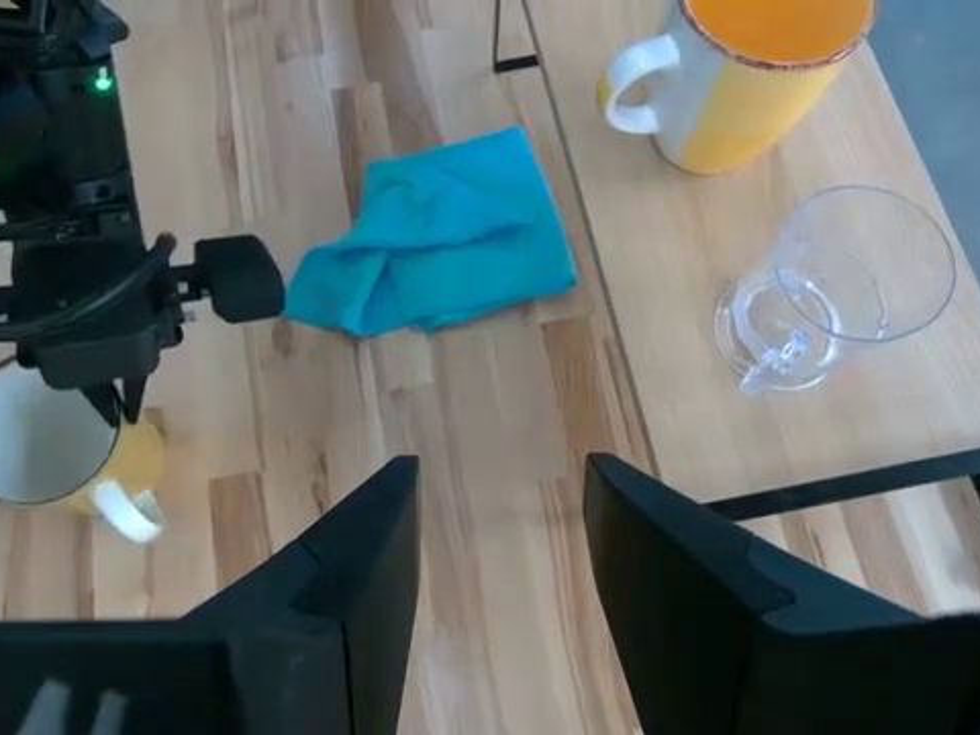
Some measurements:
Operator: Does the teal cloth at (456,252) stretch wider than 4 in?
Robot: Yep.
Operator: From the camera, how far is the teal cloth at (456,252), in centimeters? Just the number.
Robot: 52.1
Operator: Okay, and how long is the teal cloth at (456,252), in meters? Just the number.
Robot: 0.212
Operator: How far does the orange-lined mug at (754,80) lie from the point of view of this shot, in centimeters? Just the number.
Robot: 29.5
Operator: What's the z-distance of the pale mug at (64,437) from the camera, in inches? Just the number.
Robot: 15.1
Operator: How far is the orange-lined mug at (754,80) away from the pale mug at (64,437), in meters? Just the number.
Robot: 0.409
